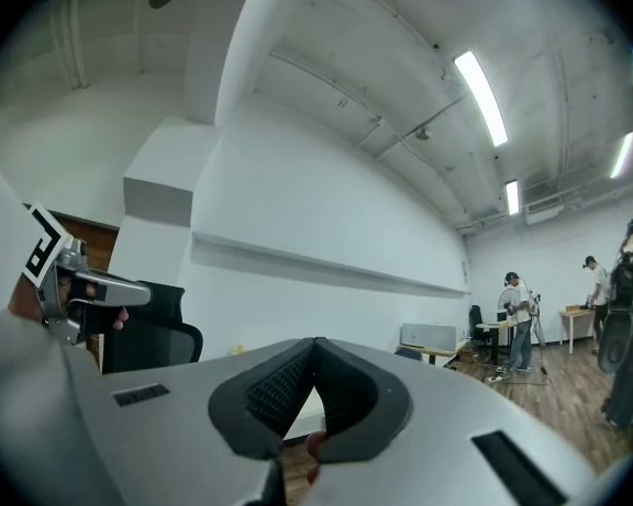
Depth reading at the spot at (254, 125)?

Roughly 1.17 m.

Depth reading at the spot at (447, 281)?

Roughly 2.37 m.

Depth reading at the spot at (290, 139)?

Roughly 1.32 m.

Depth reading at the spot at (431, 265)?

Roughly 2.11 m.

